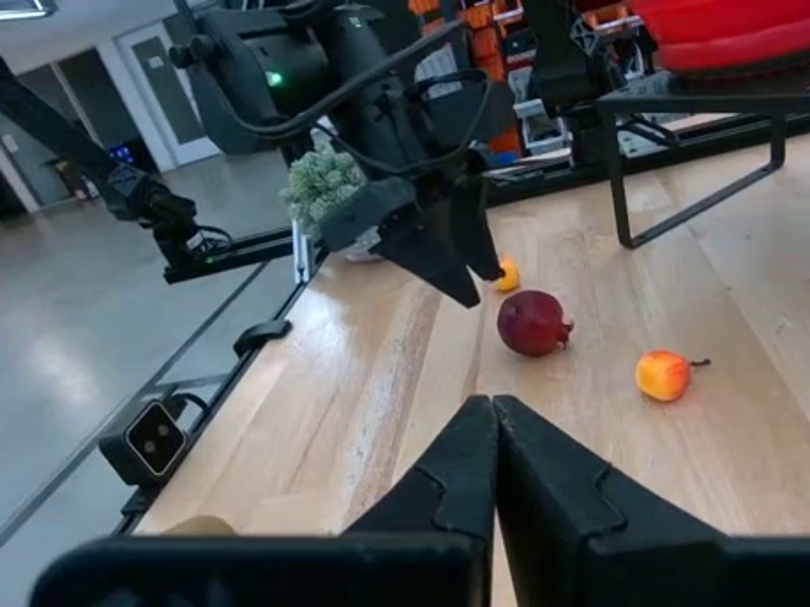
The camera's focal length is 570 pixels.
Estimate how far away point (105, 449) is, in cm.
39.6
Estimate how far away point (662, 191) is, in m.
0.613
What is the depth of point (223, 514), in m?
0.372
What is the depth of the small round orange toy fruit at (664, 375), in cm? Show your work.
Physical span ≈ 3.0 cm
Endpoints: (636, 369), (689, 382)
Apparent span = √((689 − 636)² + (382 − 369)²) = 55 px
Distance from the camera = focal length × physical span ÷ apparent span = 570 × 3.0 ÷ 55 = 31.1 cm
